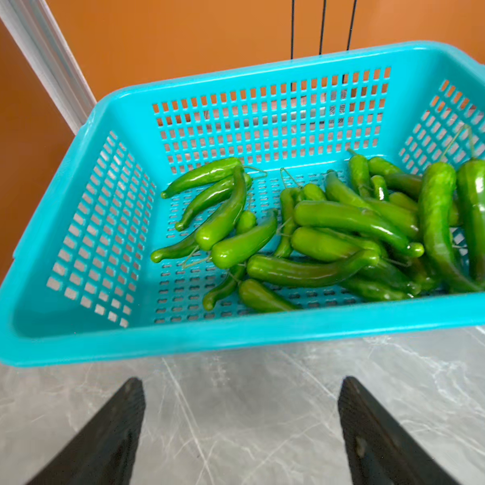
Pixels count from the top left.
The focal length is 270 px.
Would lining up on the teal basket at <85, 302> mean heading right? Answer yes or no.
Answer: No
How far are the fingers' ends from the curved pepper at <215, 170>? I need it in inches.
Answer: Roughly 9.7 inches
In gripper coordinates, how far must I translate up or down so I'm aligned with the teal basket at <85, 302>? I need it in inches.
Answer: 1.6 inches down
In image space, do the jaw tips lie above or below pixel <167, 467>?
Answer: Above
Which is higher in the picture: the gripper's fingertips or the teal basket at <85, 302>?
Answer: The teal basket at <85, 302>
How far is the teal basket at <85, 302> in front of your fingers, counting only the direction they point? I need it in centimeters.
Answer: Roughly 9.7 centimeters
